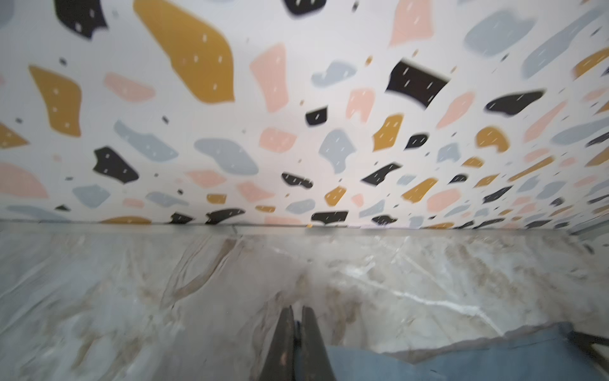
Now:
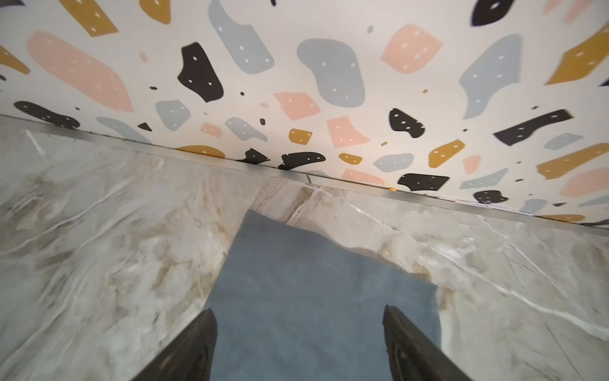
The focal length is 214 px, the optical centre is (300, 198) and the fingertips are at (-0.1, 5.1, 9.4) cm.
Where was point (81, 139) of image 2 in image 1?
out of view
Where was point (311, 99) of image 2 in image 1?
[216, 173]
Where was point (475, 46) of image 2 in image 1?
[318, 136]
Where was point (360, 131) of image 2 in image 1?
[265, 189]
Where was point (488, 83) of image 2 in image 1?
[338, 153]
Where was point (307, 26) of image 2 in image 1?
[197, 132]
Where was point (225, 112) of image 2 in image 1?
[144, 189]
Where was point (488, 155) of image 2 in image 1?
[366, 193]
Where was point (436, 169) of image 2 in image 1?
[335, 207]
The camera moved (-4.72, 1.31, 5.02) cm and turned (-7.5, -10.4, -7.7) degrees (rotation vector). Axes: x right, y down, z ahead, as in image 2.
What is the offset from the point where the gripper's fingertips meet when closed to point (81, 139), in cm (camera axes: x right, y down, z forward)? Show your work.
Match in image 1: out of view, so can't triangulate
Depth by eye ≈ 20.7 cm
Right of the camera ≈ -21.2 cm
Down from the camera ≈ -5.4 cm
From the fingertips = (right, down, depth) − fingertips = (-21.2, -5.4, 20.7) − (-0.1, 5.1, 9.4) = (-21.1, -10.5, 11.3) cm
If I closed now, would that point be between the fingertips? no
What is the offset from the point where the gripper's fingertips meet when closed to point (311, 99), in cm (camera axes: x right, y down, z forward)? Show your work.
Match in image 1: (216, 173)
Lens distortion: small
Corrected for the turn = (216, 173) rotated by (7.5, 10.4, 7.7) degrees = (262, 138)
Shift in x = 262 − 311 = -49 px
Pixels from centre = 262 − 300 = -38 px
Depth = (focal length × move right − pixels from centre × move ahead) ÷ shift = (214 × (-4.72) − (-38) × 5.02) ÷ (-49) = (-1010.08 − (-190.76)) ÷ (-49) = -819.32 ÷ (-49) = 16.7 cm
Right of the camera ≈ 0.8 cm
Down from the camera ≈ -7.2 cm
From the fingertips = (right, down, depth) − fingertips = (0.8, -7.2, 16.7) − (-0.1, 5.1, 9.4) = (0.9, -12.3, 7.3) cm
If I closed now, would that point be between the fingertips? no
